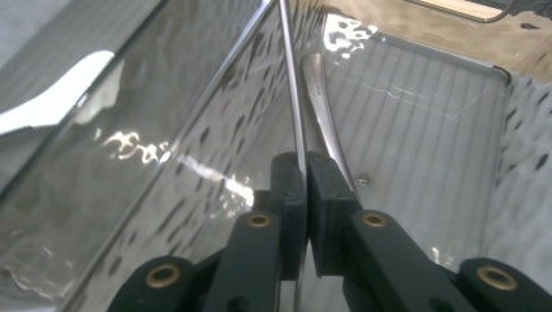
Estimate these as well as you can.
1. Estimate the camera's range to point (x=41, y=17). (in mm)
approx. 218 mm
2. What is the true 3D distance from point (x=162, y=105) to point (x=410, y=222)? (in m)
approx. 0.158 m
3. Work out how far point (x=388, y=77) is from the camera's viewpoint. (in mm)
approx. 207 mm
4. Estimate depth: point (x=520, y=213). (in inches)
approx. 5.6 in
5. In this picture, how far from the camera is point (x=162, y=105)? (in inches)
approx. 6.2 in
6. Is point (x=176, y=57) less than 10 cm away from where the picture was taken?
no
